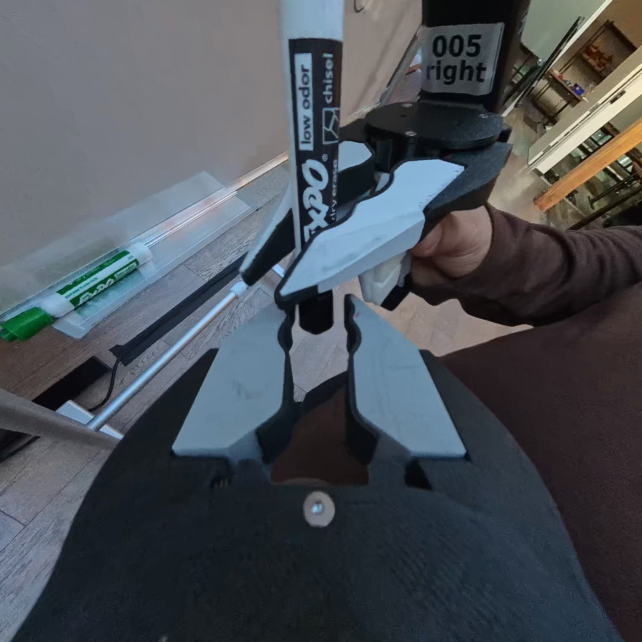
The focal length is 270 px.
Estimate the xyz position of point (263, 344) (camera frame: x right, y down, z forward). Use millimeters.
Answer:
(-21, 8, 96)

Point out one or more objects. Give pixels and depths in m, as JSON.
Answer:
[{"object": "metal stand rod", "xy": [167, 357], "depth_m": 0.607}, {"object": "whiteboard", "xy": [139, 87], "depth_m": 0.177}, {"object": "green marker", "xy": [97, 281], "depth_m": 0.234}, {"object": "dry-erase marker", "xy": [314, 139], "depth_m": 0.083}, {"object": "black cap", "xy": [315, 312], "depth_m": 0.130}]

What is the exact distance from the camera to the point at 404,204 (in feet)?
0.348

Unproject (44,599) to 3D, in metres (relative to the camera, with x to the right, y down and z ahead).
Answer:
(-0.044, 0.044, 0.043)

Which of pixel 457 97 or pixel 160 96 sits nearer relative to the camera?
pixel 457 97

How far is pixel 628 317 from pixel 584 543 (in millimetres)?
162

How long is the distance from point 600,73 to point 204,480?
734.2 centimetres

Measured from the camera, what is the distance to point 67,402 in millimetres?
818

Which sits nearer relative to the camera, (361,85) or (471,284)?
(471,284)

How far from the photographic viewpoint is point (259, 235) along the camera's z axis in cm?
11.1

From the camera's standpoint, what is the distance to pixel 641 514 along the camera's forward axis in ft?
0.388

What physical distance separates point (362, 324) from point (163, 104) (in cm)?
23.0

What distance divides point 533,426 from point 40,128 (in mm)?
334

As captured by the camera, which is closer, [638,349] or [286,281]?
[286,281]

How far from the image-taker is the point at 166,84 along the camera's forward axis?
0.192 m

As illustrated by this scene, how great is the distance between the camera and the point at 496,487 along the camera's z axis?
0.057m

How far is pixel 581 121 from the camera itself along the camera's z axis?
4011mm

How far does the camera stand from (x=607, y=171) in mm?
4099
